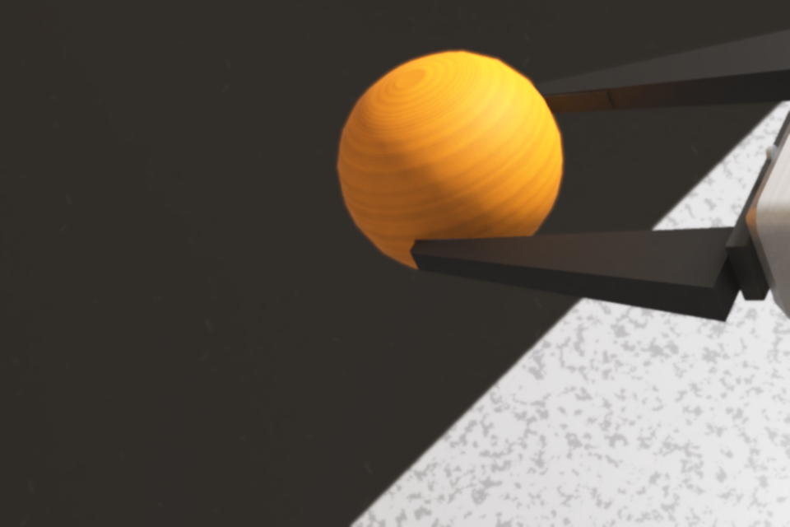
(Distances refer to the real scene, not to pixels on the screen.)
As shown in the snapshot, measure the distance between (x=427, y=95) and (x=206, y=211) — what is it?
1.630 metres

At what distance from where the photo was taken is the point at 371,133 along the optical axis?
473 mm

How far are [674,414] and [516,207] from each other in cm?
40.0

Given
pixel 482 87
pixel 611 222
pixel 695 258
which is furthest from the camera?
pixel 611 222

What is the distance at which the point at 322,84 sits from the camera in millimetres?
2156

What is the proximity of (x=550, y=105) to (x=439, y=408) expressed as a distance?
139.6 cm

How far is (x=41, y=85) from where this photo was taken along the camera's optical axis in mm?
2230

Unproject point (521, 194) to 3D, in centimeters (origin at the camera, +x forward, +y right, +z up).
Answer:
(47.1, 3.6, 2.0)

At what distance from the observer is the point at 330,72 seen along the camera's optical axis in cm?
216.4

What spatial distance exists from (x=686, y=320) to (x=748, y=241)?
1.559 feet

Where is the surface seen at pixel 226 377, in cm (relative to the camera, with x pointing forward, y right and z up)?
(195.2, -20.0, -13.5)

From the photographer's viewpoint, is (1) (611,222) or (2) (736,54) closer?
(2) (736,54)

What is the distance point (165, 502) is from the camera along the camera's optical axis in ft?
6.168

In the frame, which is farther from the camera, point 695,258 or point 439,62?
point 439,62

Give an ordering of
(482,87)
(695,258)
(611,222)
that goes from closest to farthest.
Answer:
(695,258), (482,87), (611,222)

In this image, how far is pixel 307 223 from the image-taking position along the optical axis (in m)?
2.047

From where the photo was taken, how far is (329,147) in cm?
210.1

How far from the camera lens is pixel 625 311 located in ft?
2.886

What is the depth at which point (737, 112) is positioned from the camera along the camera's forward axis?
203.3cm

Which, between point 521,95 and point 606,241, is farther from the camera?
point 521,95

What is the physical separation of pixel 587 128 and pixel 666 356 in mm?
1216

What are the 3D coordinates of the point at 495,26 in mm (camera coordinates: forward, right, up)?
(2160, 133, 311)
